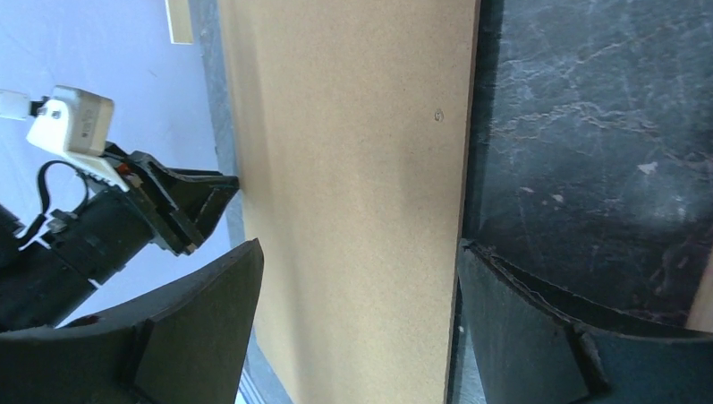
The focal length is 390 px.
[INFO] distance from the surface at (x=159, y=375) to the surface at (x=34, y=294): 29.2 cm.
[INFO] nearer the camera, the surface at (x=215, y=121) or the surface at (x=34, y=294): The surface at (x=34, y=294).
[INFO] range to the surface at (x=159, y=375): 7.3 cm.
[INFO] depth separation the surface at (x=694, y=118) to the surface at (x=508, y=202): 4.8 cm.
